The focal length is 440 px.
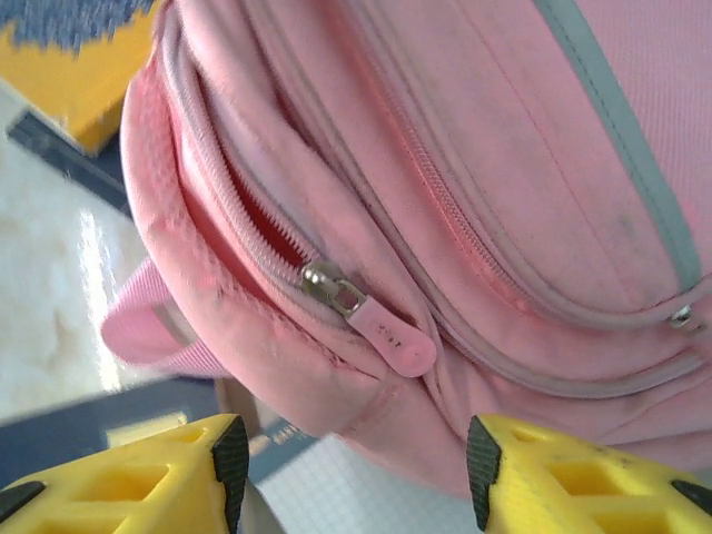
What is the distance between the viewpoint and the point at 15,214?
20.2 centimetres

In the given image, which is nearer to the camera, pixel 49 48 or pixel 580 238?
pixel 580 238

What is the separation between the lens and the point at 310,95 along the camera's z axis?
141 mm

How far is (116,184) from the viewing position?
200 mm

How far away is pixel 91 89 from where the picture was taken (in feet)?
0.62

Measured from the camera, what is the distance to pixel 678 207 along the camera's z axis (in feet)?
0.45

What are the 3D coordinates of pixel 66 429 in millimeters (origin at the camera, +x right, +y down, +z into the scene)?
(-116, 63, 173)

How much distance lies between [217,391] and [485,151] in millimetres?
136

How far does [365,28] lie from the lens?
5.46 inches

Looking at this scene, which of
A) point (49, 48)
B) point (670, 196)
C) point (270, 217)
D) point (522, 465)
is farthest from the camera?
point (49, 48)

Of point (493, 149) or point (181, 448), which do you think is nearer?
point (181, 448)

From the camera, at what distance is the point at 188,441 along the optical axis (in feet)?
0.26

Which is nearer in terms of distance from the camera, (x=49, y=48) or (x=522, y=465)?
(x=522, y=465)

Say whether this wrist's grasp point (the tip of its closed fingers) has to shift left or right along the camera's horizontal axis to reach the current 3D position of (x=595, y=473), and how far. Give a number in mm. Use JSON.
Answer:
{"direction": "right", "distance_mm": 38}

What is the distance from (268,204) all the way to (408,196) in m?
0.05

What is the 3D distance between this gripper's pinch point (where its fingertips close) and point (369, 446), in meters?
0.06

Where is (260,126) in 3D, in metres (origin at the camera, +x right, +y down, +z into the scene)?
(-0.026, -0.040, 0.119)

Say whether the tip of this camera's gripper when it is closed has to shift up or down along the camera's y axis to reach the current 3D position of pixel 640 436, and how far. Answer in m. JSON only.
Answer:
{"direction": "down", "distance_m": 0.029}

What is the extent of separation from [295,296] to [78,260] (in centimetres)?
13.8

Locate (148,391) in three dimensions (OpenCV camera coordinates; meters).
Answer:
(-0.084, 0.048, 0.175)

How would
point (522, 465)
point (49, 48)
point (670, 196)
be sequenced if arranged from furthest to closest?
point (49, 48) > point (670, 196) > point (522, 465)

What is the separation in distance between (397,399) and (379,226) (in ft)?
0.18

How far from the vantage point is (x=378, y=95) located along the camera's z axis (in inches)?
5.72

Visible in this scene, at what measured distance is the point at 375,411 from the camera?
0.443 ft

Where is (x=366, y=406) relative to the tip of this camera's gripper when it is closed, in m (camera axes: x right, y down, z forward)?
(0.003, 0.006, 0.040)

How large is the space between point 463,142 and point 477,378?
0.08 meters
